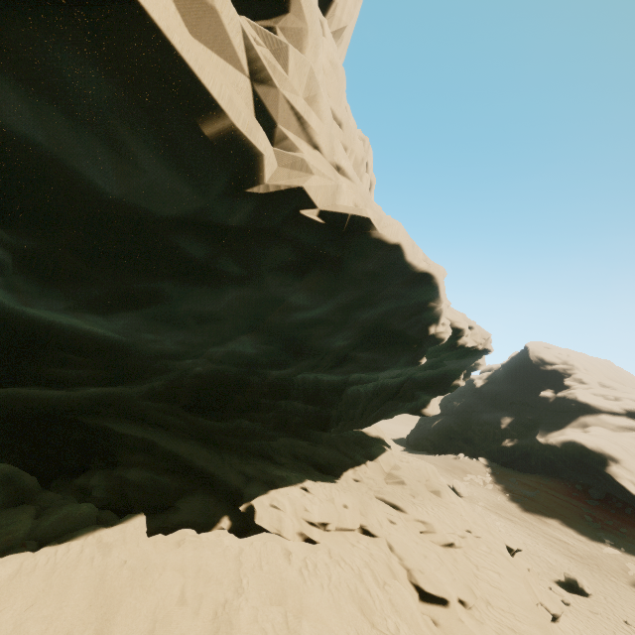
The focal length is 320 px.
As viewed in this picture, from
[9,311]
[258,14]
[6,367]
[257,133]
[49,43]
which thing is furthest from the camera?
[6,367]

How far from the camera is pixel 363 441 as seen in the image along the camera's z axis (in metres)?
22.0

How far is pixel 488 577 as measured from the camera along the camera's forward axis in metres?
10.3

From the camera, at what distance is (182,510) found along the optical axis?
10070mm

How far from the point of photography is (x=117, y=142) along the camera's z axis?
142 inches

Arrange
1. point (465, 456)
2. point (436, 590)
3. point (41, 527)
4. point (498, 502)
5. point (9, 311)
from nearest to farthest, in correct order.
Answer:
point (41, 527) → point (9, 311) → point (436, 590) → point (498, 502) → point (465, 456)

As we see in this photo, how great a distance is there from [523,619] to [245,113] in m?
13.1

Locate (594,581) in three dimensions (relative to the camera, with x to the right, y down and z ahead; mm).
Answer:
(19025, 18140, 21781)

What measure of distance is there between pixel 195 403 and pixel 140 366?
3.00 metres

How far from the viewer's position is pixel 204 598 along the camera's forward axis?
16.3ft

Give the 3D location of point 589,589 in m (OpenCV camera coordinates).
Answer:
(17.17, 17.17, 20.02)

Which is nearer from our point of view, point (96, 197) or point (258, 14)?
point (96, 197)

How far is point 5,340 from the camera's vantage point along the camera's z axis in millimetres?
6906

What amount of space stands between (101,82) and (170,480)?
1145cm

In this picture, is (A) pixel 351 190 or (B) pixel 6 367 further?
(B) pixel 6 367

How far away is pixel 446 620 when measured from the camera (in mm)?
8117

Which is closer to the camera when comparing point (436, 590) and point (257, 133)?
point (257, 133)

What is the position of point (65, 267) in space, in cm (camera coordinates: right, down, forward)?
(-362, -72, 457)

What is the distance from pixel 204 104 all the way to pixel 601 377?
61.5 metres

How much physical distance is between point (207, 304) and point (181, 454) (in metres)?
8.04

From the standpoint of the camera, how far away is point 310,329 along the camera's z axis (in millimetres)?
8117

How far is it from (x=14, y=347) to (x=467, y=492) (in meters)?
40.3

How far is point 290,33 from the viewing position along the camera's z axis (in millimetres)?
5172
